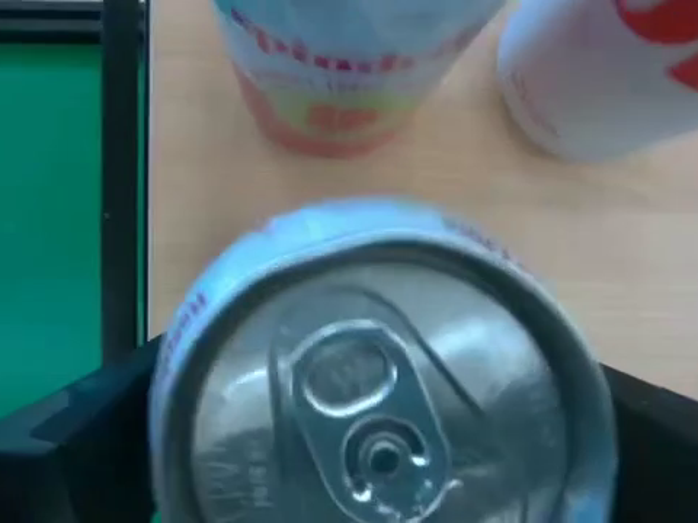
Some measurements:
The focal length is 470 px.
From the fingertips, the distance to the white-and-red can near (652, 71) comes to 95 millimetres.
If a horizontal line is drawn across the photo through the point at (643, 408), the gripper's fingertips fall above it.
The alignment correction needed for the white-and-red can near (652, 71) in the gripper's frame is 70 millimetres to the right and 61 millimetres up.
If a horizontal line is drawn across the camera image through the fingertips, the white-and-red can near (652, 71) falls above it.
